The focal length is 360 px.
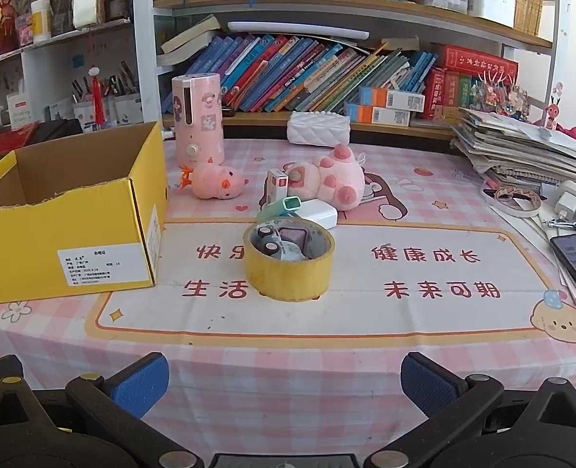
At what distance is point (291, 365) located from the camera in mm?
263

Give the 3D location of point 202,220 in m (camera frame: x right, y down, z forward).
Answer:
(-0.108, -0.018, 0.449)

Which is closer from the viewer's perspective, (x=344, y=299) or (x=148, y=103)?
(x=344, y=299)

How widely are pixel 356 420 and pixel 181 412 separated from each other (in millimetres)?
157

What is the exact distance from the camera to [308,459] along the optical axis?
0.174ft

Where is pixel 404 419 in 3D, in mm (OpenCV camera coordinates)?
(102, 157, 269)

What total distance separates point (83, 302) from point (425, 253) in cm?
37.5

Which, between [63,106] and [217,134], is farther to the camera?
[63,106]

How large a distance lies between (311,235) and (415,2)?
62.2 centimetres

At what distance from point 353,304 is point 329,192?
0.162 metres

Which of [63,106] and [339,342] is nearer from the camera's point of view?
[339,342]

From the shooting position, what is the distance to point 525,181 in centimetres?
56.6

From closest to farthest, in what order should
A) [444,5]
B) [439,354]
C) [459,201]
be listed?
[439,354] → [459,201] → [444,5]

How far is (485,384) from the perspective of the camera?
0.258 ft

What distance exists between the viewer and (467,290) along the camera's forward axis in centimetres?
34.2

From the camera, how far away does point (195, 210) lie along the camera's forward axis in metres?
0.476

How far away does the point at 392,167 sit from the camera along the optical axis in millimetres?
634

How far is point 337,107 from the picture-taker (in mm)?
798

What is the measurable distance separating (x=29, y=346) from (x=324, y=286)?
0.299 metres

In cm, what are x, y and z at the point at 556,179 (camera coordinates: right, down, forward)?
(51.0, -11.7, 54.2)

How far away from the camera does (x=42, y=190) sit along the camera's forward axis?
44.9 cm

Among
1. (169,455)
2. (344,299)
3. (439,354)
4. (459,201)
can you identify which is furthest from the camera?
(459,201)

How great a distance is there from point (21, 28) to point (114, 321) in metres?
0.961
